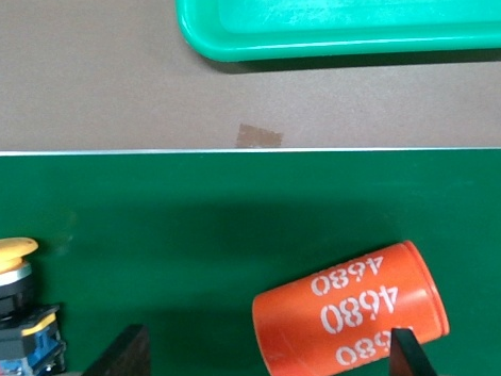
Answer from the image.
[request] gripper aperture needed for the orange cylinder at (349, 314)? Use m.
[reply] 0.045 metres
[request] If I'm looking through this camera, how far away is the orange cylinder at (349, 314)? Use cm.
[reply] 18.0 centimetres
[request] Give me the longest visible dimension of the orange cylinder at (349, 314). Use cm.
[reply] 8.3 centimetres
